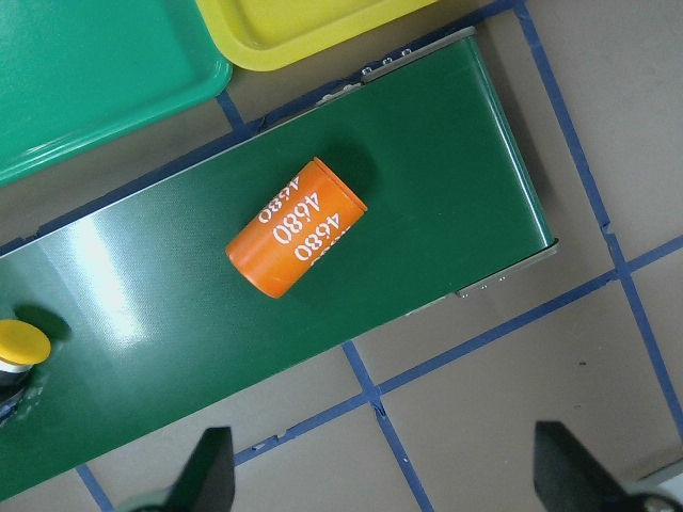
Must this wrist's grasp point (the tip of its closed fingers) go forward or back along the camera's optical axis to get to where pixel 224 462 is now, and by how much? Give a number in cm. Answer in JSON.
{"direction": "back", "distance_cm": 2.5}

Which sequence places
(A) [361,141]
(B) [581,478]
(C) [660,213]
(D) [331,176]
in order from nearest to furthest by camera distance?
(B) [581,478], (D) [331,176], (A) [361,141], (C) [660,213]

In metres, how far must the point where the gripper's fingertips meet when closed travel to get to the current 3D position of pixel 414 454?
0.303

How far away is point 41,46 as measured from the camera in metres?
0.365

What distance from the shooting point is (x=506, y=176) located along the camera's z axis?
33.4 centimetres

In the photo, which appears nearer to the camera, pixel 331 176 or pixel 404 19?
pixel 331 176

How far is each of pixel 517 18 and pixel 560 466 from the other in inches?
14.28

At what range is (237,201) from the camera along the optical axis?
0.325 m

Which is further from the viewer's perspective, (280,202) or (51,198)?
(51,198)

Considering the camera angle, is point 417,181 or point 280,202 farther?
point 417,181

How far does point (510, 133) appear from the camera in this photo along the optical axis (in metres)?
0.332

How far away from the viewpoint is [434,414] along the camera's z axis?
1.412 ft

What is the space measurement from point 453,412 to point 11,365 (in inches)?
13.14

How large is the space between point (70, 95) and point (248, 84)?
0.132m

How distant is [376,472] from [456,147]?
28.6 centimetres

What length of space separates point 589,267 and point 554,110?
0.441 feet

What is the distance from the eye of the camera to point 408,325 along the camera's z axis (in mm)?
418

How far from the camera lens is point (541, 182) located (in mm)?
407

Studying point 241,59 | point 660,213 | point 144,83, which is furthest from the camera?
point 660,213

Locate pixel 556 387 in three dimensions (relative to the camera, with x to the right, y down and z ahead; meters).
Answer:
(0.186, 0.115, 0.434)

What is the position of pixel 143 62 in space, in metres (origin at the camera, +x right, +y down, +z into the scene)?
(-0.150, -0.145, 0.371)

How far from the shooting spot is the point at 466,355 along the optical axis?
16.73 inches

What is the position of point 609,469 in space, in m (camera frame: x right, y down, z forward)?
(0.242, 0.195, 0.450)

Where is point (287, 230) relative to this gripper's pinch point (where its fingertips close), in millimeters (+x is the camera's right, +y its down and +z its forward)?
(-45, -73, 135)

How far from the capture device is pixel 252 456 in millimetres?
426

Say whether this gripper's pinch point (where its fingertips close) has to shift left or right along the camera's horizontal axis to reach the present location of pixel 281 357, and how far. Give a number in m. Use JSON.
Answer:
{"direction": "left", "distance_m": 0.055}

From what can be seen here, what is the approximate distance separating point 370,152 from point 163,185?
5.34 inches
